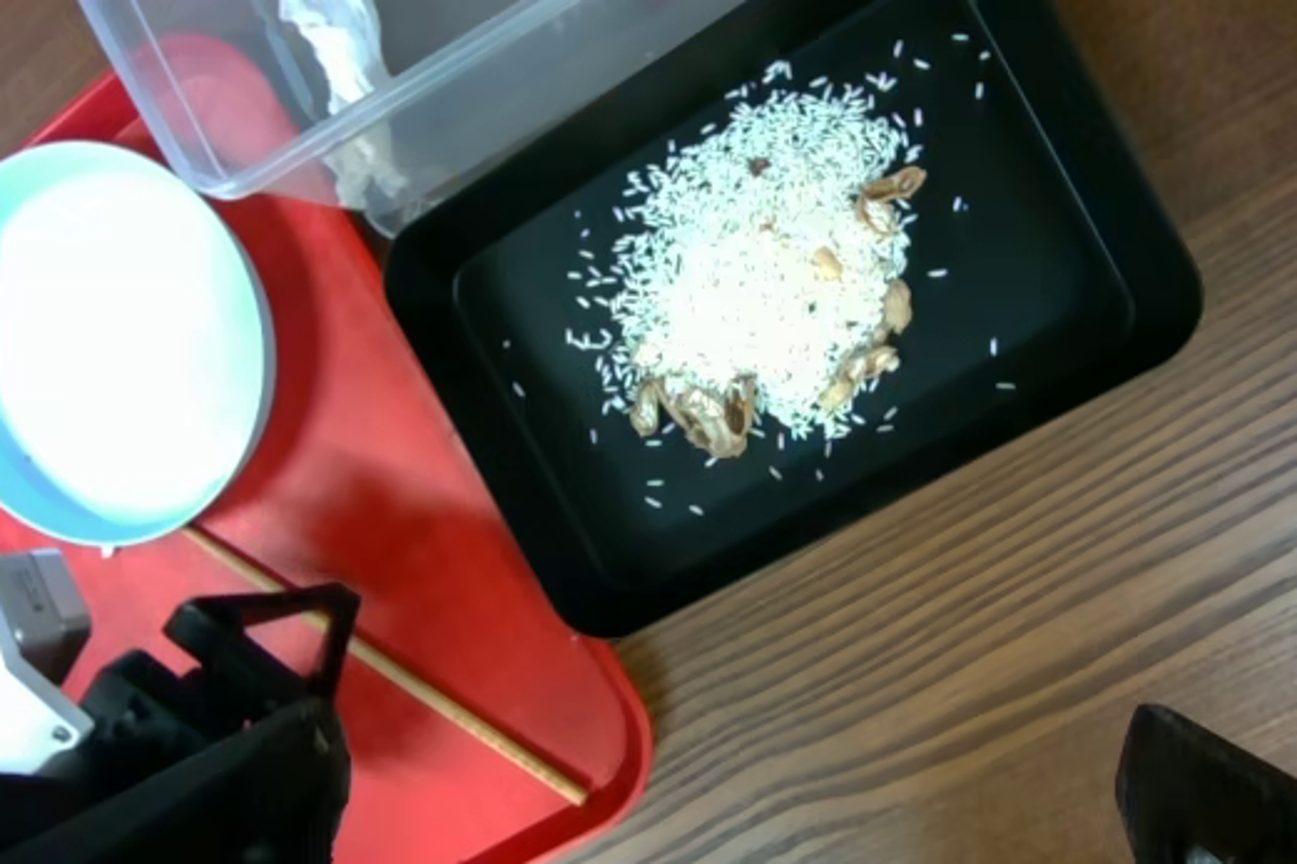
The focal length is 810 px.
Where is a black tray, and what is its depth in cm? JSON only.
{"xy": [1069, 285], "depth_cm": 31.8}
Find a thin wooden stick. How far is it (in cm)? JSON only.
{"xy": [205, 539], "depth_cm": 39.0}
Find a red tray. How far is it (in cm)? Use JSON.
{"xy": [359, 509], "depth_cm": 37.7}
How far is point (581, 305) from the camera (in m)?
0.350
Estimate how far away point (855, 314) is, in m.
0.329
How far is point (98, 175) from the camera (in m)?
0.368
